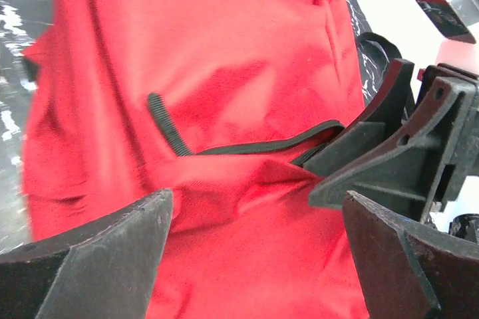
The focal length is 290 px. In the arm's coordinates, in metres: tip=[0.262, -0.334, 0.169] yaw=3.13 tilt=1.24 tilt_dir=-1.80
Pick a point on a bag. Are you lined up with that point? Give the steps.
Bag: at (198, 92)
Spot straight below the gripper: (205, 210)
Gap right in the image ≈ -0.019 m
Gap up in the image ≈ 0.078 m
Image right, in the arm's axes = (cos(yaw), sin(yaw)) = (cos(3.13), sin(3.13)) = (-1.000, 0.012)
Image up, in the arm's axes = (-sin(yaw), cos(yaw)) = (-0.012, -1.000)
Move = gap right * image right + gap up * image up = -0.019 * (-1.000, 0.012) + 0.078 * (-0.012, -1.000) = (0.018, -0.078) m
Target = tip + move = (0.262, -0.334) + (0.018, -0.078) = (0.280, -0.412) m
Length of the move = sqrt(0.018^2 + (-0.078)^2) = 0.080 m
Lined up (within 0.02 m)? 0.080 >= 0.02, so no
